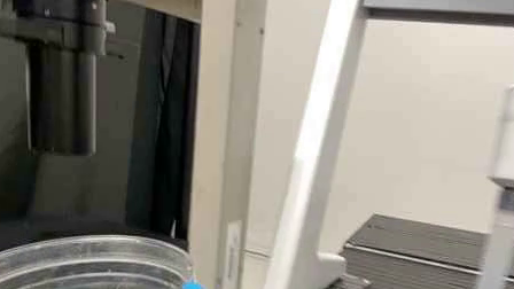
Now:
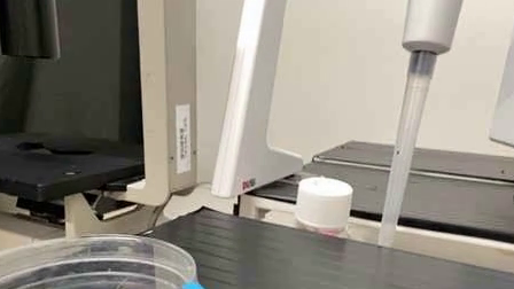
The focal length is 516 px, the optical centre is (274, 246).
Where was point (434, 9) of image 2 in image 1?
out of view
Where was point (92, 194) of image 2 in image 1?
out of view
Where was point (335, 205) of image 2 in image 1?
out of view
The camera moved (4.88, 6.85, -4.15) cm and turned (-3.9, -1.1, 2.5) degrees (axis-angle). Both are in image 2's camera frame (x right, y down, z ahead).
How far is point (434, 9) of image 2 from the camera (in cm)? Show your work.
In image 1: out of view, so can't triangulate
Estimated depth ≈ 33.5 cm
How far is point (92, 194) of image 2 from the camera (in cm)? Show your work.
In image 1: out of view, so can't triangulate
Estimated depth ≈ 42.1 cm
